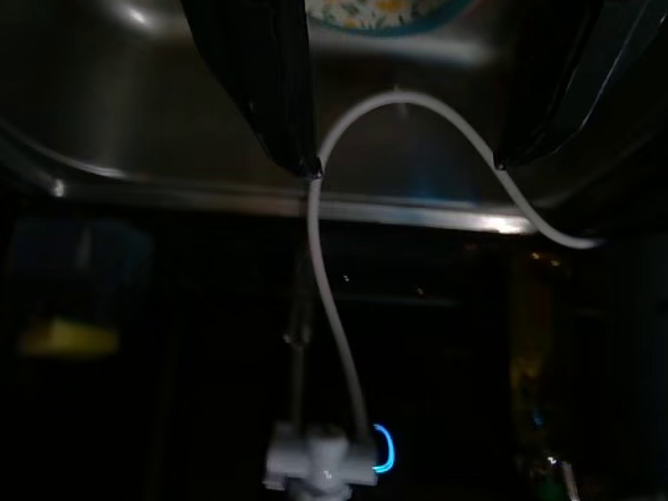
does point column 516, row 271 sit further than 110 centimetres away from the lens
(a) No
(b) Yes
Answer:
a
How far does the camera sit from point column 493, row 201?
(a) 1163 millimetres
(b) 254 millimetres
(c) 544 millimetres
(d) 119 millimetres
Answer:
c
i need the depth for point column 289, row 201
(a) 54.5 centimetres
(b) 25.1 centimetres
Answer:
a
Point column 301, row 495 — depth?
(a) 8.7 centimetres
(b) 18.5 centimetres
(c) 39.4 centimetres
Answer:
c
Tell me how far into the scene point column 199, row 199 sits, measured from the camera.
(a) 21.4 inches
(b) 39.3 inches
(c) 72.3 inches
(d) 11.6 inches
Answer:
a
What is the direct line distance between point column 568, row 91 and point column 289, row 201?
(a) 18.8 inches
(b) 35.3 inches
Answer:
a
